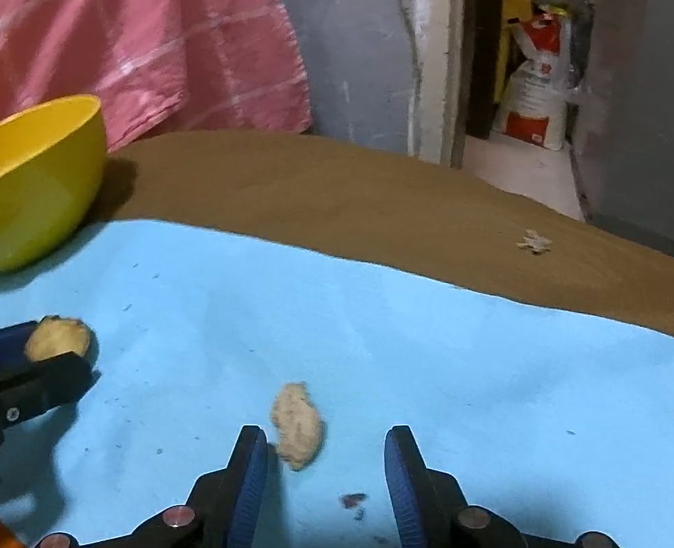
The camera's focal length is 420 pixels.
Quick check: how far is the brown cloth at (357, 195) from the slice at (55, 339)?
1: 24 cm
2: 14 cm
2
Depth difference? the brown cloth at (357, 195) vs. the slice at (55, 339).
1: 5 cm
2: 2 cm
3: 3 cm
1
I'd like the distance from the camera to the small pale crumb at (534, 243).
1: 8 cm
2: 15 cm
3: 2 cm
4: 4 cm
2
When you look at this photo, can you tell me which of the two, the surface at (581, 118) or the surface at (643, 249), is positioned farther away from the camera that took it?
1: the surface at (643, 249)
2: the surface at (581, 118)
2
